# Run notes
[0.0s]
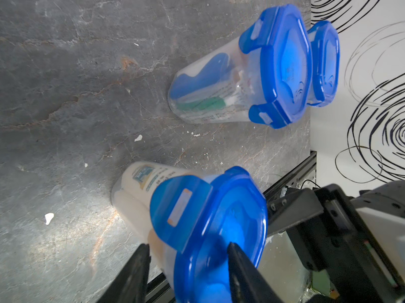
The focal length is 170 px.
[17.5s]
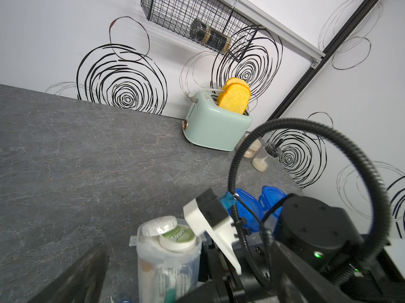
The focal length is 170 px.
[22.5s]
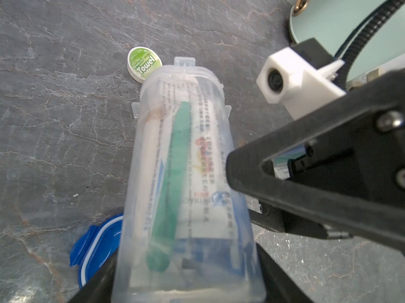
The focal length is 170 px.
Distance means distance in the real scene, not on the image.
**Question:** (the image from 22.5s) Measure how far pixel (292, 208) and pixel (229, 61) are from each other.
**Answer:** approximately 302 millimeters

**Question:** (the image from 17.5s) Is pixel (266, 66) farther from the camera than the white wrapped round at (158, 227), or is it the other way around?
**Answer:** pixel (266, 66)

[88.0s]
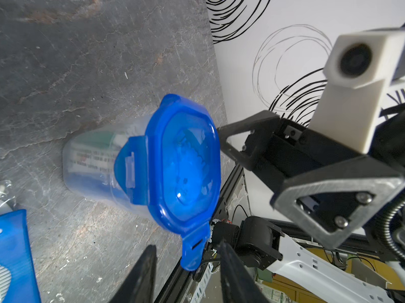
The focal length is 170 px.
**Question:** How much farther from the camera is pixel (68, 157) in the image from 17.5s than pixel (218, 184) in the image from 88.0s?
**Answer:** 247 millimeters

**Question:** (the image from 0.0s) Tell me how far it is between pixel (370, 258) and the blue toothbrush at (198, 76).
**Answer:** approximately 208 millimeters

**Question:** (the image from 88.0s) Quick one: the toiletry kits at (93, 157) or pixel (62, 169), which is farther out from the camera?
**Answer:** pixel (62, 169)

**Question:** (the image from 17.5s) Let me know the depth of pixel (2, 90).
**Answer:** approximately 422 millimeters

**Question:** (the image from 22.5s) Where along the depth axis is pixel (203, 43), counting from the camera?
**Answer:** approximately 291 millimeters

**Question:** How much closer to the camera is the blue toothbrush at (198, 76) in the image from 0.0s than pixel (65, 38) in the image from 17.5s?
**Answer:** 265 millimeters

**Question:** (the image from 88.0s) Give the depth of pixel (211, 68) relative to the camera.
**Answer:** approximately 469 millimeters

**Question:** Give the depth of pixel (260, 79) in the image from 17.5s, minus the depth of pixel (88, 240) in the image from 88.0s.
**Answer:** 615 millimeters

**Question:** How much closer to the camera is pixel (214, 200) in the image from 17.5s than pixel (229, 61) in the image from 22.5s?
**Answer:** 120 millimeters

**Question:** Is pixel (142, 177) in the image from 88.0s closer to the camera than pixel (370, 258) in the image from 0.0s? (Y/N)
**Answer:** Y

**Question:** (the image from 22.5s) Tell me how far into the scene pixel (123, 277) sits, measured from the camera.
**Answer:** approximately 59 millimeters

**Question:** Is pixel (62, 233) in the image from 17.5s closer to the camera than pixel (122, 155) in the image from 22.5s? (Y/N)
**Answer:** N

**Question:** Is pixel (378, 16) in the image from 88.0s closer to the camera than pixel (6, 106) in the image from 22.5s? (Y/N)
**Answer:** N

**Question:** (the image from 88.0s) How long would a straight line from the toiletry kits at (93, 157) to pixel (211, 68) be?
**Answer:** approximately 415 millimeters

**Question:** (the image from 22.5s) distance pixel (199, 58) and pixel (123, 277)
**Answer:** approximately 288 millimeters

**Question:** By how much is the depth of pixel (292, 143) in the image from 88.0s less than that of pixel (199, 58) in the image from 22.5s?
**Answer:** 84 millimeters

